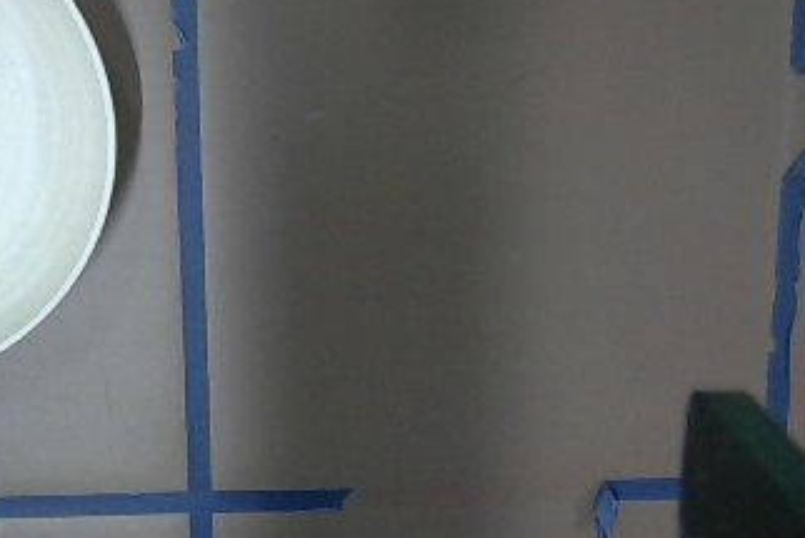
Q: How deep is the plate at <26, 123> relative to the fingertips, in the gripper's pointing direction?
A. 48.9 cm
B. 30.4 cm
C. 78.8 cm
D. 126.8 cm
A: B. 30.4 cm
